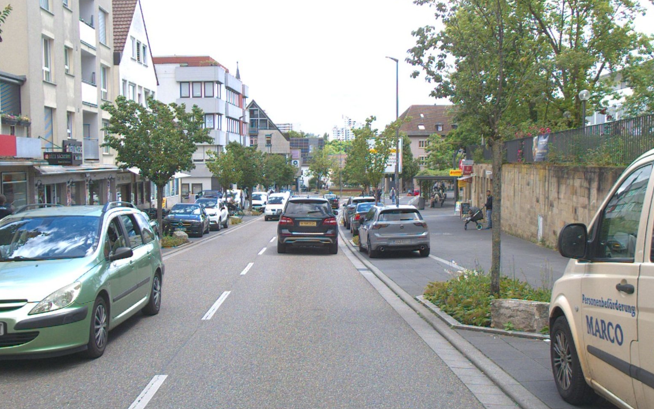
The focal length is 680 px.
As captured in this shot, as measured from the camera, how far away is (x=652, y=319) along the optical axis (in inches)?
153

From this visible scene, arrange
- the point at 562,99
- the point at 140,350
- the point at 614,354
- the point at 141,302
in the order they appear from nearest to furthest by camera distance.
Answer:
the point at 614,354
the point at 140,350
the point at 141,302
the point at 562,99

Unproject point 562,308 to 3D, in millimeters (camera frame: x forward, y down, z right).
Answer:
(5600, 802, 1913)

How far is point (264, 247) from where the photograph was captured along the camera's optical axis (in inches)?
941

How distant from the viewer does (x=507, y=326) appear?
8.28 m

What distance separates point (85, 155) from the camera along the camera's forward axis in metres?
32.2

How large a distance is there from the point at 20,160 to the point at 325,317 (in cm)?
1833

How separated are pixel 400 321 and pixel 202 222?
22.7m

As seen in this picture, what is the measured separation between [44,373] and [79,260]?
1386mm

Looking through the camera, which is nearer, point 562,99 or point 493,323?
point 493,323

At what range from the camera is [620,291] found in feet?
14.3

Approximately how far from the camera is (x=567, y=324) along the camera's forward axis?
5.45 m

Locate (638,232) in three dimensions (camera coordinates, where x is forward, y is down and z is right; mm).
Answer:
(4384, 170, 1974)

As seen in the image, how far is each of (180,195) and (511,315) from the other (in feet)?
209

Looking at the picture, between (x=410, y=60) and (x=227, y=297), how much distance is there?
4.65 meters

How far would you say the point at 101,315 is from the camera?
699cm

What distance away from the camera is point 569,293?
546cm

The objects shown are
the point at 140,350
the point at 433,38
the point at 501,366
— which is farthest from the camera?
the point at 433,38

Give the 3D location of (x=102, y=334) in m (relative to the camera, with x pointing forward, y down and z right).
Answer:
(6.97, 1.27, -2.31)

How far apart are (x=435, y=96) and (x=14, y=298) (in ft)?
22.7

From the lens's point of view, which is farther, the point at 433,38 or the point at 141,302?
the point at 433,38

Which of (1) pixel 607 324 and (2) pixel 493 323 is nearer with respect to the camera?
(1) pixel 607 324

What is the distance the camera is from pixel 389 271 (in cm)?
1578
